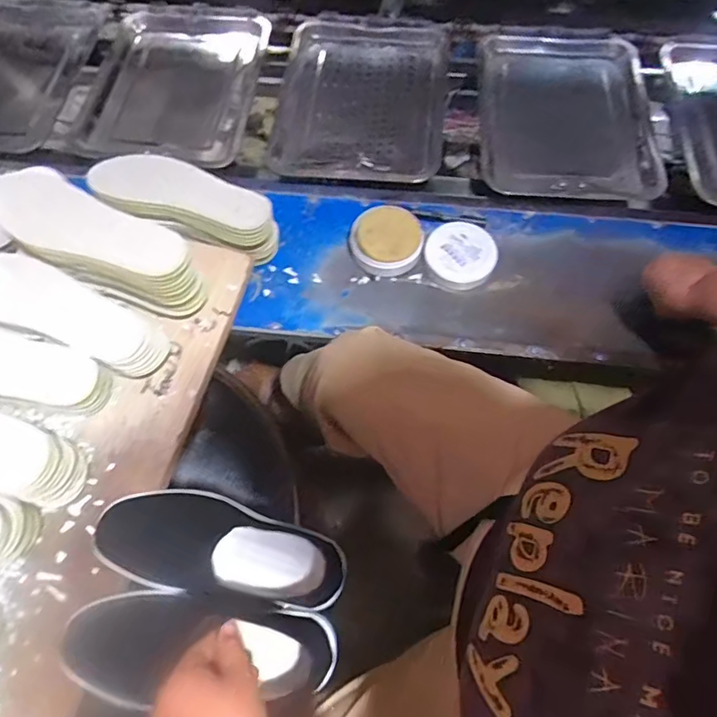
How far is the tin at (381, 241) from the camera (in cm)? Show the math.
Edge pixels: (347, 241), (424, 241)
Physical span ≈ 11.3 cm
Span in pixels = 424 - 347 = 77 px
Focal length ≈ 510 px
Depth = focal length · physical span / span in pixels = 510 · 11.3 / 77 = 74.8 cm
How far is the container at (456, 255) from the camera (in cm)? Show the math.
Edge pixels: (423, 255), (498, 255)
Physical span ≈ 11.2 cm
Span in pixels = 498 - 423 = 75 px
Depth = focal length · physical span / span in pixels = 510 · 11.2 / 75 = 76.2 cm
